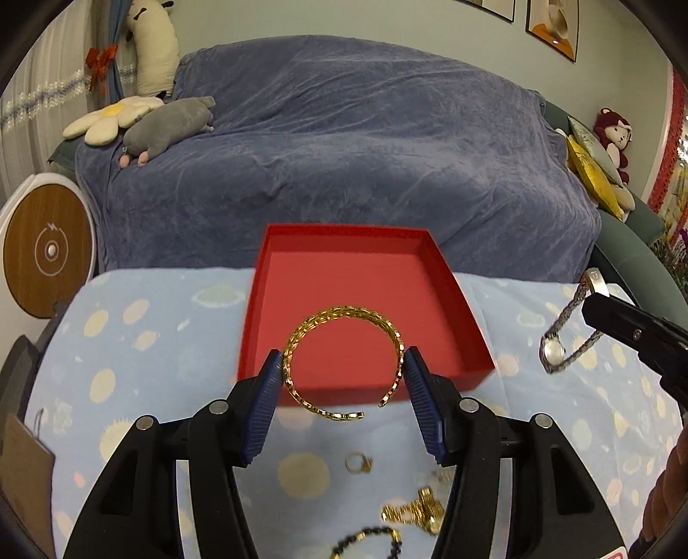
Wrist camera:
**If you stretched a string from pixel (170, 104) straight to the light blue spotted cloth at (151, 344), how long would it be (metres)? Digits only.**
1.034

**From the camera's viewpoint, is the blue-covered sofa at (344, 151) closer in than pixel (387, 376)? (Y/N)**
N

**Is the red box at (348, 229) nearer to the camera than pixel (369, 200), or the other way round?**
red box at (348, 229)

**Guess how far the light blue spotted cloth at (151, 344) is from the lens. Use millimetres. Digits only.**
256

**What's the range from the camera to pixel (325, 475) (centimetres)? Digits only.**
19.1

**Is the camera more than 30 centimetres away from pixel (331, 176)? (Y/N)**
Y

